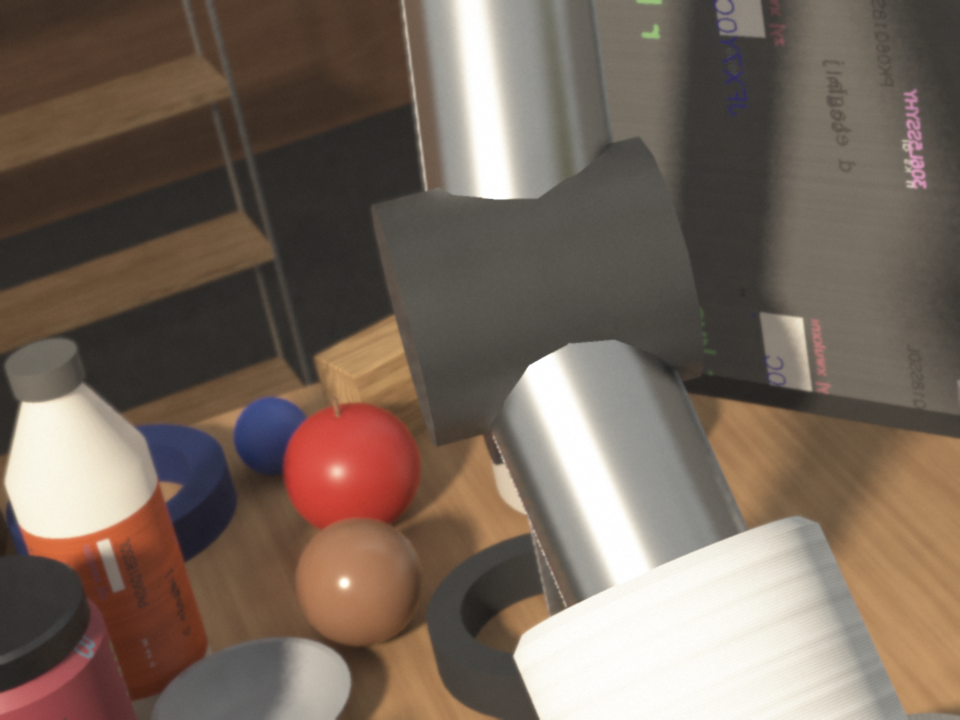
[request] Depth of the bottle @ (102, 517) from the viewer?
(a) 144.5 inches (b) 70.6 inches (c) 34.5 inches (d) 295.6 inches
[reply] c
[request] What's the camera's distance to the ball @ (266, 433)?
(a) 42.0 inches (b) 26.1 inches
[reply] a
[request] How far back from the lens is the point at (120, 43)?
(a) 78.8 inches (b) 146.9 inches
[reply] b
